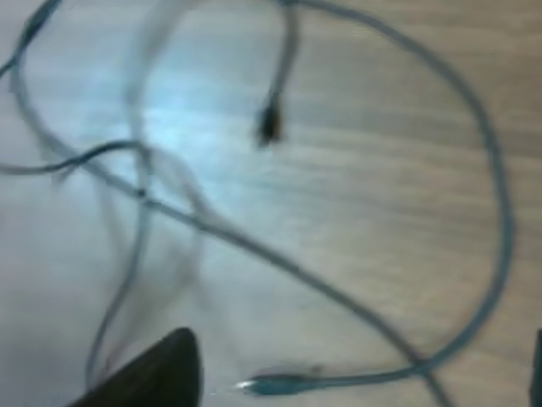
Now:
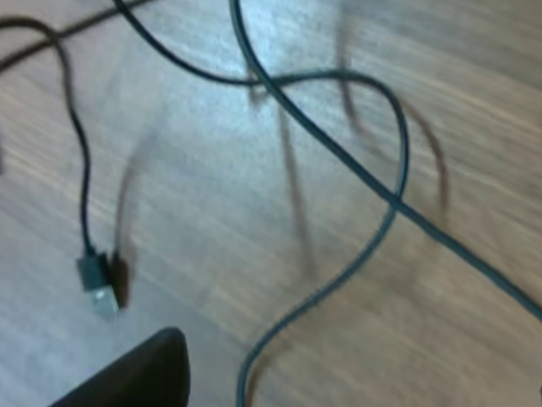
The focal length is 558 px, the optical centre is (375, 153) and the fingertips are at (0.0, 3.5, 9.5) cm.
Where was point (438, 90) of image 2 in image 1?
[183, 136]
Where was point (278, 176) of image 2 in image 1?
[84, 230]
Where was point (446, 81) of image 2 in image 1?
[186, 128]
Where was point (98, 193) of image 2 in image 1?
out of view
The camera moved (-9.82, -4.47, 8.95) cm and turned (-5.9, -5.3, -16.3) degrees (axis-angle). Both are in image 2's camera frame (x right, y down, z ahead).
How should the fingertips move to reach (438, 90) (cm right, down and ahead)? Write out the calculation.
In image 1: (183, 136)
Lens distortion: small
Without the rotation = (183, 136) rotated by (5.9, 5.3, 16.3) degrees = (257, 35)
Parallax in x = 257 - 438 = -181 px
Pixels from centre = 257 - 375 = -118 px
Depth = (focal length × move right - pixels from centre × move ahead) / parallax = (558 × (-9.82) - (-118) × 8.95) / (-181) = (-5479.56 - (-1056.1)) / (-181) = -4423.46 / (-181) = 24.4 cm
Right of the camera = (x - centre x) × depth / focal length = (438 - 375) × 24.4 / 558 = 2.8 cm
Down from the camera = (y - centre y) × depth / focal length = (90 - 153) × 24.4 / 558 = -2.8 cm
From the fingertips = (right, down, depth) - fingertips = (2.8, -2.8, 24.4) - (0.0, 3.5, 9.5) = (2.8, -6.3, 14.9) cm
Is that point where the fingertips would close? no
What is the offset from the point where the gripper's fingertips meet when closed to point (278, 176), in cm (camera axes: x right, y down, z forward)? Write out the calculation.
In image 1: (84, 230)
Lens distortion: small
Without the rotation = (84, 230) rotated by (5.9, 5.3, 16.3) degrees = (145, 97)
Parallax in x = 145 - 278 = -133 px
Pixels from centre = 145 - 375 = -230 px
Depth = (focal length × move right - pixels from centre × move ahead) / parallax = (558 × (-9.82) - (-230) × 8.95) / (-133) = (-5479.56 - (-2058.5)) / (-133) = -3421.06 / (-133) = 25.7 cm
Right of the camera = (x - centre x) × depth / focal length = (278 - 375) × 25.7 / 558 = -4.5 cm
Down from the camera = (y - centre y) × depth / focal length = (176 - 153) × 25.7 / 558 = 1.1 cm
From the fingertips = (right, down, depth) - fingertips = (-4.5, 1.1, 25.7) - (0.0, 3.5, 9.5) = (-4.5, -2.4, 16.2) cm
Is that point where the fingertips would close? no
